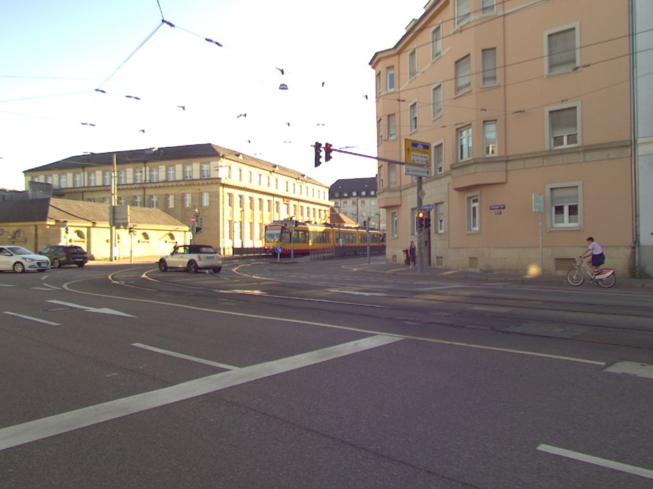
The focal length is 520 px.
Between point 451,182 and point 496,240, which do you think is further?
point 451,182

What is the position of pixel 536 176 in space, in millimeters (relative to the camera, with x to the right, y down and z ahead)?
(9519, -2968, 23130)

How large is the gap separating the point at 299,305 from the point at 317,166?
40.8ft

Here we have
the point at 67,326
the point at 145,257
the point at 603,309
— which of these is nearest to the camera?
the point at 67,326

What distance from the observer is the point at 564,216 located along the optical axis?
26.2 meters

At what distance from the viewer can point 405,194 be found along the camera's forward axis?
115 ft

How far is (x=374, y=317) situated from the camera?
33.8ft

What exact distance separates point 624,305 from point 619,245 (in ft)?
32.6

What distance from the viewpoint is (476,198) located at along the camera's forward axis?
25.7 meters

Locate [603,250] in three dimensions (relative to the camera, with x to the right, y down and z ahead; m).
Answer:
(10.15, 0.20, 18.66)

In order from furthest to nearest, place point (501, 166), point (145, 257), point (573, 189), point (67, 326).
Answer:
point (145, 257) → point (501, 166) → point (573, 189) → point (67, 326)

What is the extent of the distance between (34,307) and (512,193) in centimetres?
1967

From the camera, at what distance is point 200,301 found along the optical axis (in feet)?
43.9

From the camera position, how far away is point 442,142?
29.5 metres

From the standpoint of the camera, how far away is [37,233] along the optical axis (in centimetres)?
4639

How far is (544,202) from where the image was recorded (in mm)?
22798

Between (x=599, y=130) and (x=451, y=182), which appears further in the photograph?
(x=451, y=182)

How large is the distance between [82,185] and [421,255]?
68.0 m

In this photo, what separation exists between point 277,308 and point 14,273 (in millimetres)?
21814

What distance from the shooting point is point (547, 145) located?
22.8 m

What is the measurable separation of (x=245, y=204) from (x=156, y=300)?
63640 mm

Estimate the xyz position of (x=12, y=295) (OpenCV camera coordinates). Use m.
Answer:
(-9.54, 1.51, 16.16)

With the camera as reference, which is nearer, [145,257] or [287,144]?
[287,144]
